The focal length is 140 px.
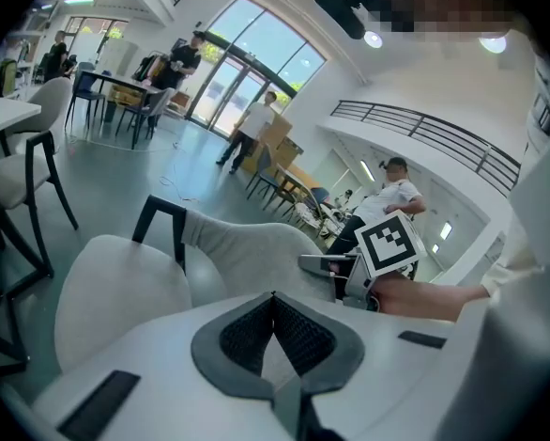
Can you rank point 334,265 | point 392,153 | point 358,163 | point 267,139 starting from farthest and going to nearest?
point 358,163 → point 267,139 → point 392,153 → point 334,265

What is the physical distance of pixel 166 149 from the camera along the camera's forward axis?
170.7 cm

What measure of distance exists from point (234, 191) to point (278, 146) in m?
2.115

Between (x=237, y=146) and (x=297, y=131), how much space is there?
288.2cm

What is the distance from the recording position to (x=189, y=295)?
389 millimetres

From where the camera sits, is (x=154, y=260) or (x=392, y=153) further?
(x=392, y=153)

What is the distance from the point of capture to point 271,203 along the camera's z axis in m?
2.681

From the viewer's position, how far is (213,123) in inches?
151.82

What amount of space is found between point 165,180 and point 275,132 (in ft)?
9.287

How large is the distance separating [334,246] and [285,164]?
3.009m

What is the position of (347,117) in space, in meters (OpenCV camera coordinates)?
(2.229, -3.159, 3.479)

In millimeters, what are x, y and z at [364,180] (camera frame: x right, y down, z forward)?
(4164, -1875, 5812)

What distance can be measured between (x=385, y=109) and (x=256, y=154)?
3.613 m

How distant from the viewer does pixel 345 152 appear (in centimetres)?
500.3

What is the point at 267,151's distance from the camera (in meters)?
1.830

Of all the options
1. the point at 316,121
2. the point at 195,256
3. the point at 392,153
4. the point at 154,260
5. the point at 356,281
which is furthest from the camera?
the point at 316,121

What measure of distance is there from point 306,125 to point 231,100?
260.1 cm

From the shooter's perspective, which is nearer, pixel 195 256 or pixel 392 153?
pixel 195 256

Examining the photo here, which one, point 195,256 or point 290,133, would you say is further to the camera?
point 290,133

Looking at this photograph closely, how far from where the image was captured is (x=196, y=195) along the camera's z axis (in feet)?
4.783

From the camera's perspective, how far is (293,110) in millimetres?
3892

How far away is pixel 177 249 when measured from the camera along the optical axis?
0.430 m

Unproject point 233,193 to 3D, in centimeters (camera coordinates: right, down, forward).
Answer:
(-61.8, -40.4, 202.2)
